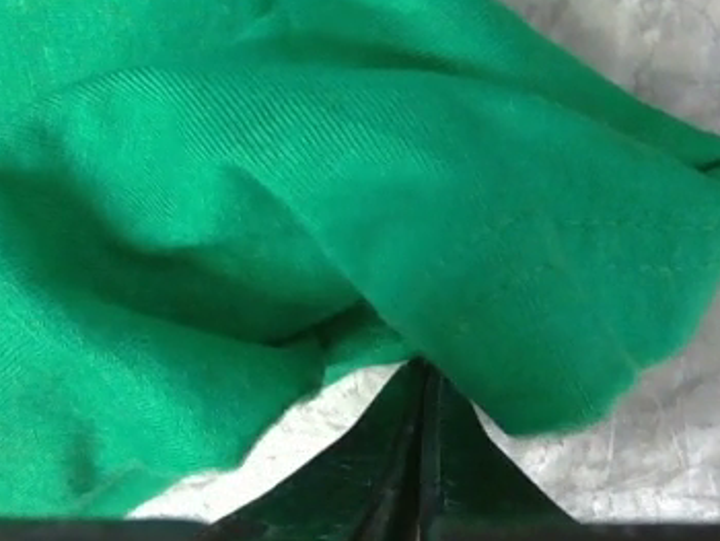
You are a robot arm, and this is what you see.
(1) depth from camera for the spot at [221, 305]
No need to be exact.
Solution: 0.13 m.
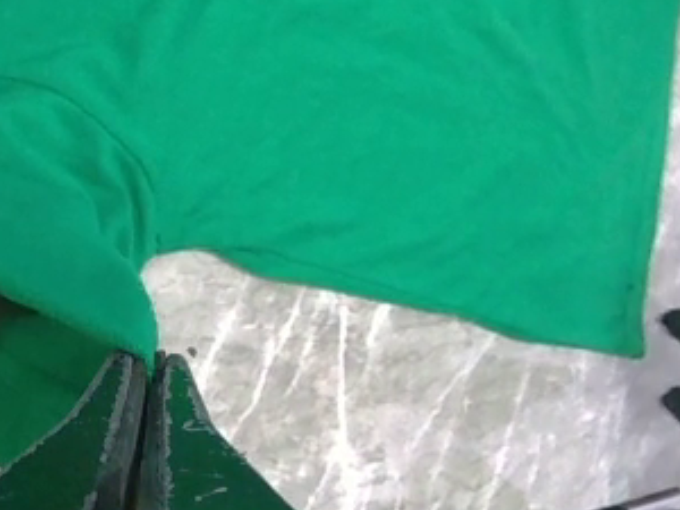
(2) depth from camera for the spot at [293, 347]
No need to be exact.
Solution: 0.36 m.
